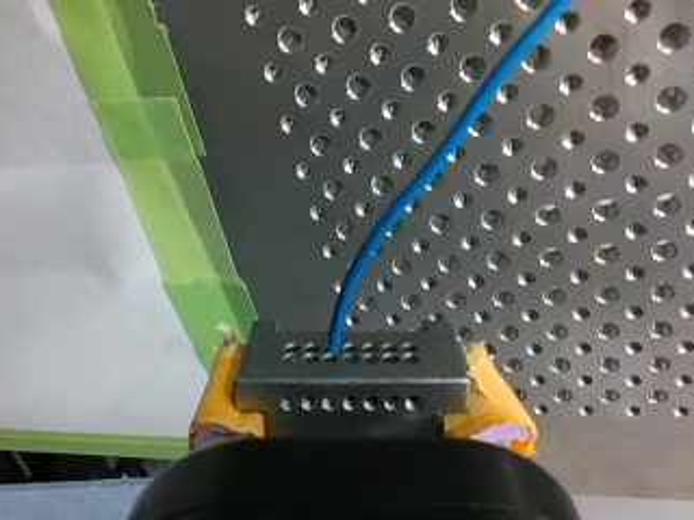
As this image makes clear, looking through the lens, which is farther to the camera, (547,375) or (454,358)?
(547,375)

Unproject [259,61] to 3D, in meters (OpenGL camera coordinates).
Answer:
(-0.032, 0.072, -0.240)

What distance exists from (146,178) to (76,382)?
18.2 centimetres

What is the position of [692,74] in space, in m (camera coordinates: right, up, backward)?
(0.109, 0.059, -0.210)

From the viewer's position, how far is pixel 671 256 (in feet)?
0.833

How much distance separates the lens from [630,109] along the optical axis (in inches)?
8.72

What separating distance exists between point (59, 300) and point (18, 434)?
0.555 feet

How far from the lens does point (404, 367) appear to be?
0.344 feet

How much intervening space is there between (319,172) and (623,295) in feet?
0.437

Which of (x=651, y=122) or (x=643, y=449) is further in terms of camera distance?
(x=643, y=449)

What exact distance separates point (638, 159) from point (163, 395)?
0.290 metres

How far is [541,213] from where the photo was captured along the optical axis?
256 millimetres

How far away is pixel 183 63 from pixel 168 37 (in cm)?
1.0

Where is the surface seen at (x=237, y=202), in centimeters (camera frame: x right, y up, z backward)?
(-4.7, 2.5, -28.2)

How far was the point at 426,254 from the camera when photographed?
277 millimetres

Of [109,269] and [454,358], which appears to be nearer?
[454,358]

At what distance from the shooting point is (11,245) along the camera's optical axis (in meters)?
0.340

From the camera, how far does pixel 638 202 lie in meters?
0.242

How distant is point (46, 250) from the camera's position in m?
0.334

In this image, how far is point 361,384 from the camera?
0.102m

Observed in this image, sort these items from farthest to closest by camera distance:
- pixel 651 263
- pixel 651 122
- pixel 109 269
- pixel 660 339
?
pixel 109 269, pixel 660 339, pixel 651 263, pixel 651 122

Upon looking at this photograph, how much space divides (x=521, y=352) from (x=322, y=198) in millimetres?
116

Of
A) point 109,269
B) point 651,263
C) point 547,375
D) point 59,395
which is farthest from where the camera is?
point 59,395
